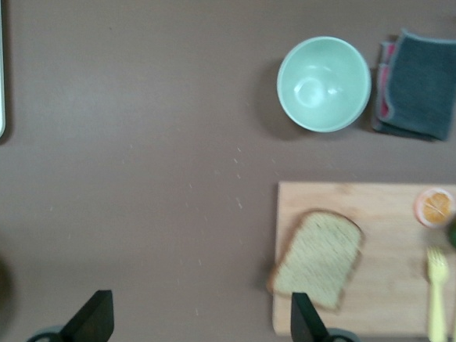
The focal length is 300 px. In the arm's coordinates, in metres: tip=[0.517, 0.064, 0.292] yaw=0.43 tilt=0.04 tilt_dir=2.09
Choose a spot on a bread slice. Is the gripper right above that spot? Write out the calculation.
Bread slice: pixel (315, 265)
Where the gripper would land: (216, 212)
Offset right in the image ≈ 0.144 m
Offset up in the image ≈ -0.078 m
Image right, in the arm's axes = (cos(yaw), sin(yaw)) = (cos(0.43), sin(0.43)) = (0.909, 0.417)
Image up, in the arm's axes = (-sin(yaw), cos(yaw)) = (-0.417, 0.909)
Move = offset right · image right + offset up · image up = 0.144 · (0.909, 0.417) + (-0.078) · (-0.417, 0.909) = (0.163, -0.011) m
Goal = tip + move = (0.517, 0.064) + (0.163, -0.011) = (0.680, 0.053) m
Length of the move = √(0.163² + (-0.011)²) = 0.163 m
Lined up (within 0.02 m)? 0.163 ≥ 0.02, so no
